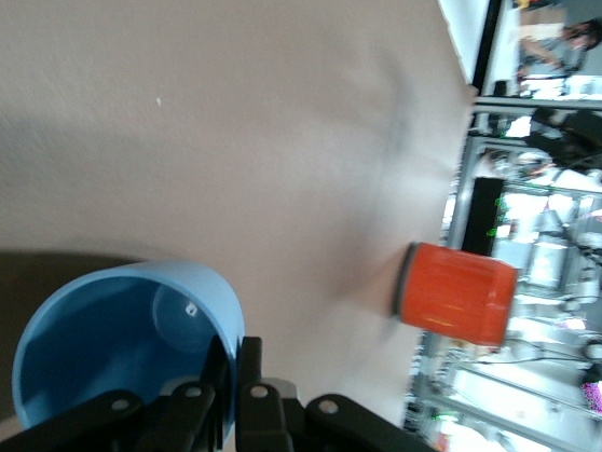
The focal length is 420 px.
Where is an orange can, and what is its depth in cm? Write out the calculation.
Pixel: (454, 292)
Opposite edges: (444, 334), (464, 253)
Size in pixels = √((464 − 444)² + (334 − 253)²) = 83 px
Physical size ≈ 16.9 cm
Depth = focal length × physical size / size in pixels = 420 × 16.9 / 83 = 85.5 cm
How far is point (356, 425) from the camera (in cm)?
10.2
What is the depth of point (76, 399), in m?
0.162
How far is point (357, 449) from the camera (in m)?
0.096
